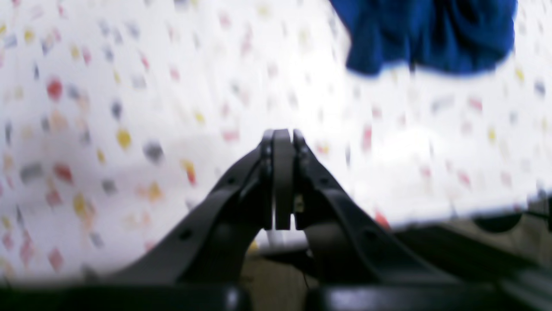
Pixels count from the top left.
how far away is point [183, 93] from the camera in this shot
(a) 2 inches
(b) 5 inches
(c) 3 inches
(d) 7 inches
(d)
How far does the camera sit from point [343, 160]?
(a) 7 inches
(b) 13 inches
(a)
Judge whether point [104, 220] lies more than 10 inches away from the camera.
(a) Yes
(b) No
(b)
